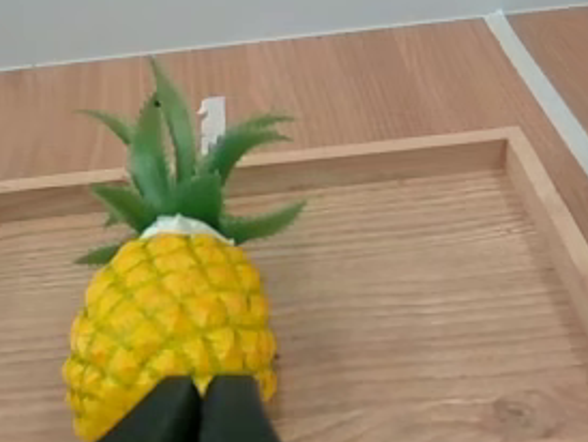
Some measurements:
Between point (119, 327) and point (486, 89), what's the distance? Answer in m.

Somewhere around 0.263 metres.

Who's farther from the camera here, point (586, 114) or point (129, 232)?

Point (586, 114), I'd say.

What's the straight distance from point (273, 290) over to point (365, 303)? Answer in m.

Estimated: 0.034 metres.

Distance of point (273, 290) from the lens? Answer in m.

Its depth is about 0.302 metres.

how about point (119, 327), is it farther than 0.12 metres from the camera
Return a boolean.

True

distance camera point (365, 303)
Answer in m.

Somewhere near 0.293 metres.

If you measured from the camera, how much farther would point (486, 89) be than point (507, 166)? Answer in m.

0.075 metres more distance.

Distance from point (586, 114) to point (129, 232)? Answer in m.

Just about 0.219 metres.

